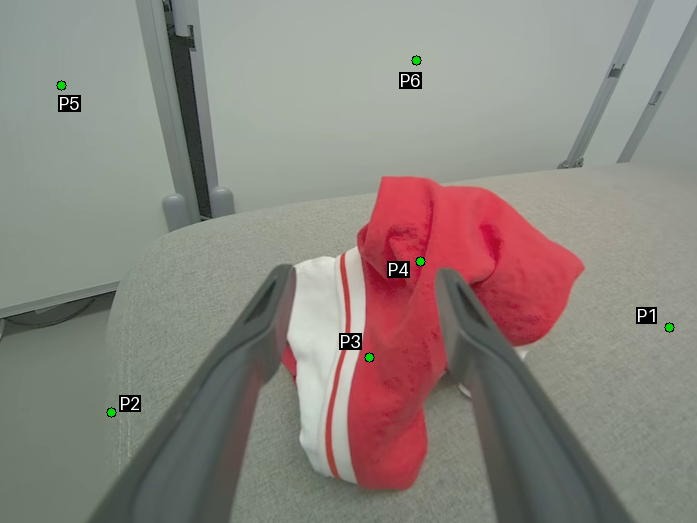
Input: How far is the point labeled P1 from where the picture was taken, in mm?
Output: The distance between the camera and the point labeled P1 comes out to 277 mm.
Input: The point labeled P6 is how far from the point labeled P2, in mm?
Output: A string stretched from the point labeled P2 to the point labeled P6 would measure 717 mm.
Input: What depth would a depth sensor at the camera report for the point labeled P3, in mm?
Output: The point labeled P3 appears at a camera distance of 171 mm.
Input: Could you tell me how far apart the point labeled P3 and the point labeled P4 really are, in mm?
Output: From the point labeled P3 to the point labeled P4 it is 53 mm.
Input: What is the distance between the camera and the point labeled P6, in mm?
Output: Along the camera's viewing axis, the point labeled P6 is 673 mm out.
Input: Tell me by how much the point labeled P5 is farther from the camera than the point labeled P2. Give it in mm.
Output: Depth-wise, the point labeled P5 exceeds the point labeled P2 by 237 mm.
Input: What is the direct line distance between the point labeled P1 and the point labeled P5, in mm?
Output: The distance from the point labeled P1 to the point labeled P5 is 750 mm.
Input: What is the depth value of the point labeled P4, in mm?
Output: By my estimate, the point labeled P4 is 174 mm from the camera.
